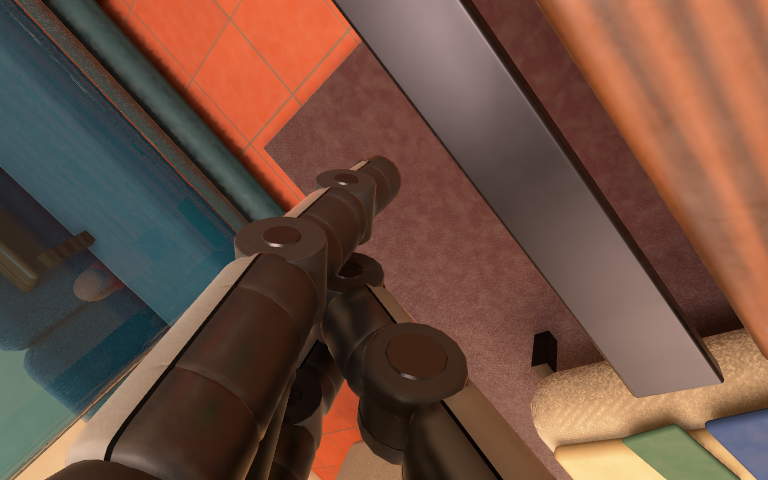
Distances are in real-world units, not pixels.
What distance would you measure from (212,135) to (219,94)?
16.0cm

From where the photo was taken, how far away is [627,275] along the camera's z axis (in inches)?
15.44

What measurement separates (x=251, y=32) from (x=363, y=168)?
1430 millimetres

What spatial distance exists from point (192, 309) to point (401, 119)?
1.266 m

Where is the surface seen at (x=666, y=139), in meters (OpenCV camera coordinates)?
(0.248, -0.088, 0.355)

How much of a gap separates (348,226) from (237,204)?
1514mm

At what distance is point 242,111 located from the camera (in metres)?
1.494

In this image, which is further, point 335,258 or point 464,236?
point 464,236

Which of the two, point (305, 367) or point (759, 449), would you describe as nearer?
point (305, 367)

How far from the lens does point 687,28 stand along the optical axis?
12.27 inches

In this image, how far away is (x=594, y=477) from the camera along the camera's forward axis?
3.694ft

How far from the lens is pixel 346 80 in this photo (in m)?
1.262

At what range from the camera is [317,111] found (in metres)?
1.356

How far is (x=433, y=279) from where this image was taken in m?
1.558

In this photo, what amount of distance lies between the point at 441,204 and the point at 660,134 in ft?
3.340

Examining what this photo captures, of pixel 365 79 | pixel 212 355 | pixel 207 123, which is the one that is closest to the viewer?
pixel 212 355

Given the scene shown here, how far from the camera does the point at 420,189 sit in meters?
1.370

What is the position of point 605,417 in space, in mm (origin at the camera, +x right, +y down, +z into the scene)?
(596, 477, 1089)

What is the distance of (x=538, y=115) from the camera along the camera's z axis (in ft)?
1.135

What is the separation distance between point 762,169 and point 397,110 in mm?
1012

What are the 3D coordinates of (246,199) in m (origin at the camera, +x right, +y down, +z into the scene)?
(-0.503, -0.148, 1.481)

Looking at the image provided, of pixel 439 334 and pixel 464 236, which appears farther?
pixel 464 236

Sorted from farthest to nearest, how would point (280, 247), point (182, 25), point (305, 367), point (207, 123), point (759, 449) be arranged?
1. point (207, 123)
2. point (182, 25)
3. point (759, 449)
4. point (305, 367)
5. point (280, 247)
